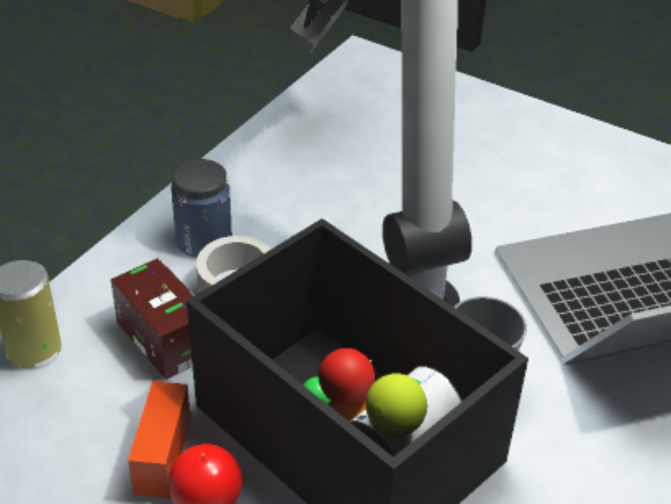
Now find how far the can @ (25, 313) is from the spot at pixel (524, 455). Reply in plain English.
The real-world distance between the spot at pixel (524, 455) and the can @ (25, 313) is approximately 0.59 metres.

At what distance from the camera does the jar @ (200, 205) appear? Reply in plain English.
The depth of the jar @ (200, 205) is 1.38 metres.

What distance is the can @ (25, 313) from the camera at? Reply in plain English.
The distance between the lens and the can @ (25, 313) is 1.23 metres.

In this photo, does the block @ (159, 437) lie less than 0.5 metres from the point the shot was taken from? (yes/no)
no

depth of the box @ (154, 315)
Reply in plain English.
In camera coordinates, the box @ (154, 315) has a depth of 1.26 metres.

